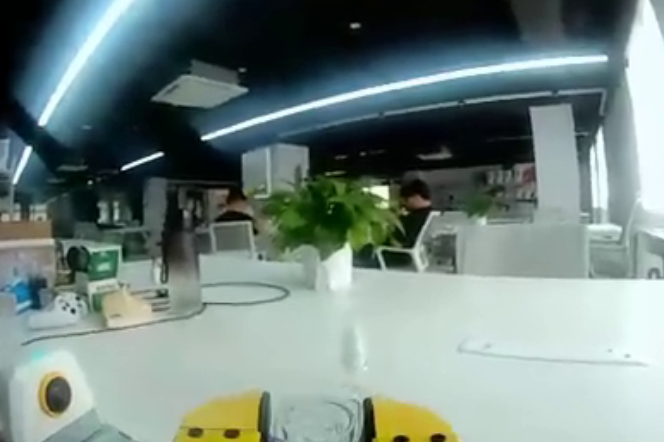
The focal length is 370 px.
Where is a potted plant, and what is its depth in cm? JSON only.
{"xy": [325, 222], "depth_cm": 92.1}
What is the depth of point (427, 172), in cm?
533.1
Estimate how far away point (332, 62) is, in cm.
357.6
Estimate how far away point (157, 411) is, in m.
0.343
